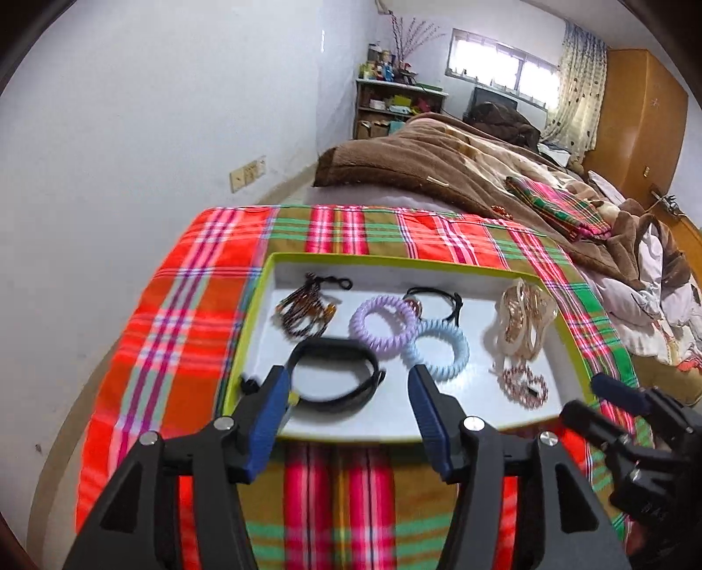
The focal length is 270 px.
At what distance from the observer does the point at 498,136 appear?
1.567 m

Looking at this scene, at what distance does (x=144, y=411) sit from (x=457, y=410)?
0.671 ft

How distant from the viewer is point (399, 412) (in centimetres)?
17.1

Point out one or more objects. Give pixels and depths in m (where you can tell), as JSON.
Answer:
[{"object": "plaid cloth", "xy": [184, 333], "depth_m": 0.199}, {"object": "pale blue coil tie", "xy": [437, 351]}]

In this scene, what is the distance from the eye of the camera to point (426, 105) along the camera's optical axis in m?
1.679

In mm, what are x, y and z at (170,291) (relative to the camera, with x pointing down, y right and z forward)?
(-10, -177, 229)

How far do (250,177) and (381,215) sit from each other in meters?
0.968

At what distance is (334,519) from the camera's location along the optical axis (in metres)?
0.121

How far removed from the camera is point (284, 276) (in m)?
0.239

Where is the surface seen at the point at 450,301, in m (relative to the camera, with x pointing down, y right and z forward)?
(0.000, 0.099, 0.245)

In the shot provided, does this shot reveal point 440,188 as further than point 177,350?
Yes

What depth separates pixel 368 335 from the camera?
202 mm

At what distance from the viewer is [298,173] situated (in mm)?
1430

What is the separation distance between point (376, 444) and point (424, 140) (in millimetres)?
734

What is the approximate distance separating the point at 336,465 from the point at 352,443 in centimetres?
1.9

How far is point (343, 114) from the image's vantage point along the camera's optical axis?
5.490 feet

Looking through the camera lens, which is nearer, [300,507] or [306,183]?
[300,507]

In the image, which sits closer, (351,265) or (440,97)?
(351,265)
